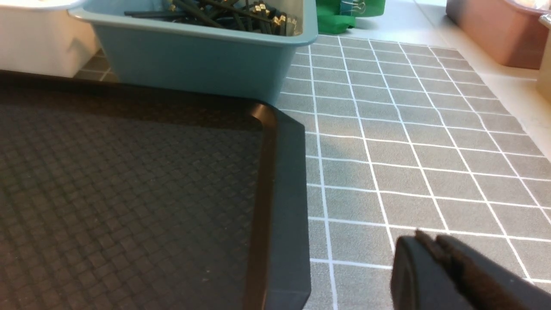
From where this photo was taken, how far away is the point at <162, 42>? 36.2cm.
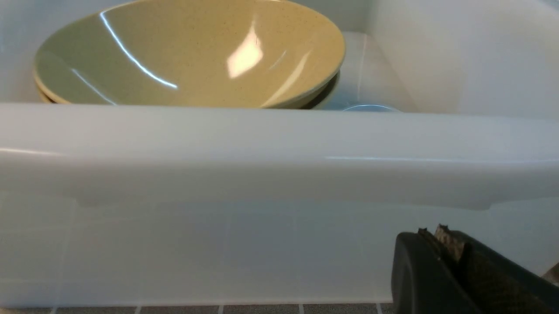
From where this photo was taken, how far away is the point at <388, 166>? 14.8cm.
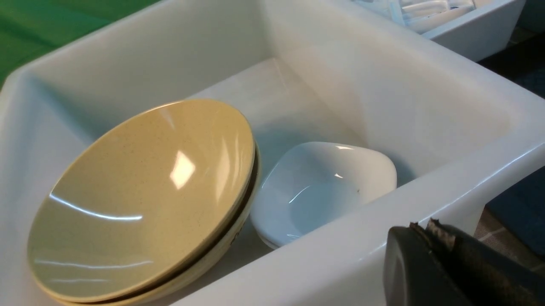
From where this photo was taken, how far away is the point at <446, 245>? 10.1cm.
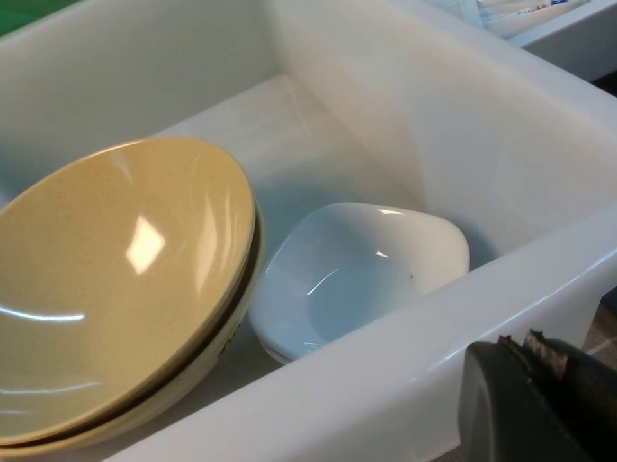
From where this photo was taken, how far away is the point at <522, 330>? 20.6cm.
